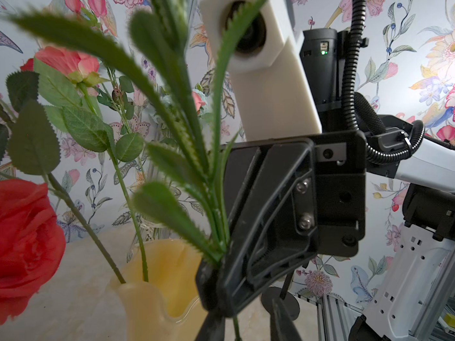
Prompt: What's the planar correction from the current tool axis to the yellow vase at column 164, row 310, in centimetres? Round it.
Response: left: 8, down: 10

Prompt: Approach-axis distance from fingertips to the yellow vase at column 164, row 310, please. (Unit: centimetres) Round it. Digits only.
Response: 7

